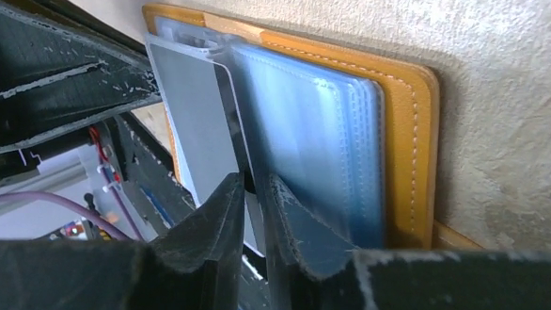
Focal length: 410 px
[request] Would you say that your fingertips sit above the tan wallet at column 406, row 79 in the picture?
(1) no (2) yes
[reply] 1
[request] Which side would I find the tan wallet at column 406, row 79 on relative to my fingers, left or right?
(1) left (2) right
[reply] 2
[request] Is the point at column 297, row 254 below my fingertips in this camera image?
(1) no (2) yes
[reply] 2
